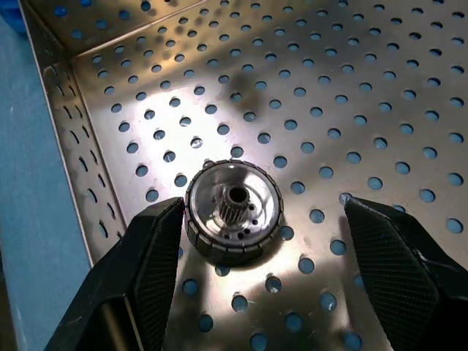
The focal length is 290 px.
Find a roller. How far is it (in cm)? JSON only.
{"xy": [235, 212], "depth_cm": 9.9}
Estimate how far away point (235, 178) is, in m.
0.106
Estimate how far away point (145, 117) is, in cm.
14.8
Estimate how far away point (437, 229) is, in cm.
11.3
